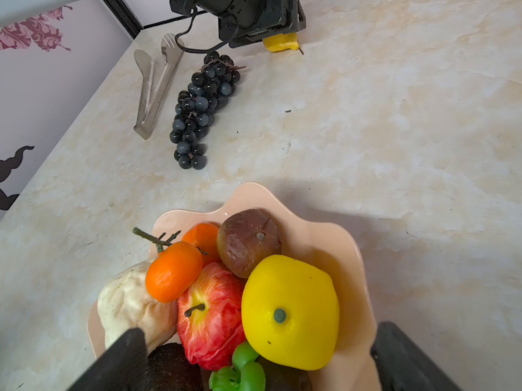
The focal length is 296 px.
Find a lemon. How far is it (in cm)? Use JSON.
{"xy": [287, 308], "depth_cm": 16.3}
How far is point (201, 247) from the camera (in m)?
0.257
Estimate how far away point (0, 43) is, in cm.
60.8
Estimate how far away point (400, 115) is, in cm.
32.0
